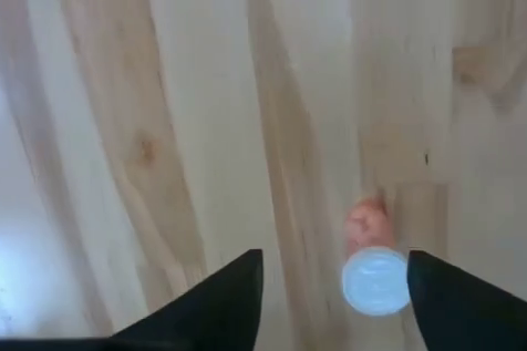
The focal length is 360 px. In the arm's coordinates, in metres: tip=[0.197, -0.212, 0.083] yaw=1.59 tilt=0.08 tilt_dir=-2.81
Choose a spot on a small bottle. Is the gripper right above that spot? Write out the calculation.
Small bottle: at (375, 291)
Where the gripper would land: (328, 197)
Gap right in the picture ~ 0.017 m
Gap up in the picture ~ -0.023 m
Picture right, in the arm's axes = (cos(yaw), sin(yaw)) = (cos(1.59), sin(1.59)) = (-0.019, 1.000)
Picture up, in the arm's axes = (-sin(yaw), cos(yaw)) = (-1.000, -0.019)
Move = gap right * picture right + gap up * picture up = 0.017 * (-0.019, 1.000) + (-0.023) * (-1.000, -0.019) = (0.023, 0.017) m
Target = tip + move = (0.197, -0.212) + (0.023, 0.017) = (0.220, -0.195) m
Distance to move = sqrt(0.023**2 + 0.017**2) = 0.029 m
Lined up (within 0.02 m)? 0.029 >= 0.02, so no
